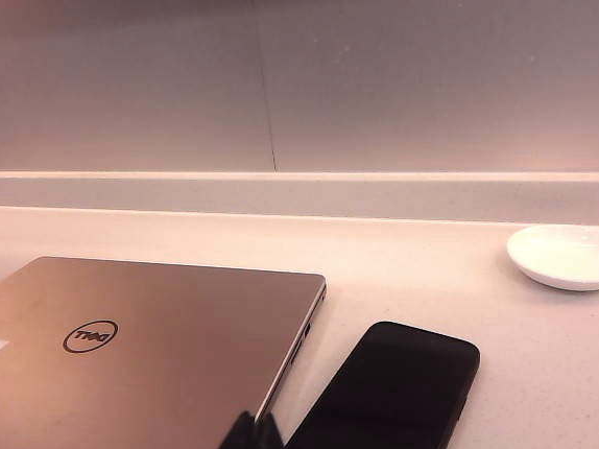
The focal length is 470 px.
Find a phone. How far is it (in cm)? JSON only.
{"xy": [370, 443], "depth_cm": 26.9}
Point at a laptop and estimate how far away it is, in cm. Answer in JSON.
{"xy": [113, 371], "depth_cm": 33.2}
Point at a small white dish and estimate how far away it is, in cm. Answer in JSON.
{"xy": [565, 256], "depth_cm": 42.7}
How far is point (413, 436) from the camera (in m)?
0.270
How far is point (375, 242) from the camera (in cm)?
50.6
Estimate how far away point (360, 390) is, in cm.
30.6
